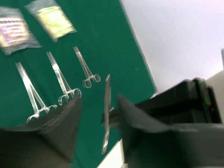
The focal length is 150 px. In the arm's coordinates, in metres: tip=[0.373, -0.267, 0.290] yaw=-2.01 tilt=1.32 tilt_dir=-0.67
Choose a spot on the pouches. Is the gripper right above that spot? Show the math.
Pouches: pixel (10, 28)
Going straight down, the gripper lands at: (25, 116)
Error right in the picture ≈ -0.075 m
Error up in the picture ≈ 0.181 m
Picture right, in the arm's axes = (cos(yaw), sin(yaw)) = (cos(-2.01), sin(-2.01)) = (-0.425, -0.905)
Picture up, in the arm's axes = (-sin(yaw), cos(yaw)) = (0.905, -0.425)
Move = error right × picture right + error up × picture up = -0.075 × (-0.425, -0.905) + 0.181 × (0.905, -0.425) = (0.196, -0.009) m
Goal = tip + move = (0.373, -0.267) + (0.196, -0.009) = (0.569, -0.276) m
Distance to move = √(0.196² + (-0.009)²) = 0.196 m
Lined up (within 0.02 m)? 0.196 ≥ 0.02, so no
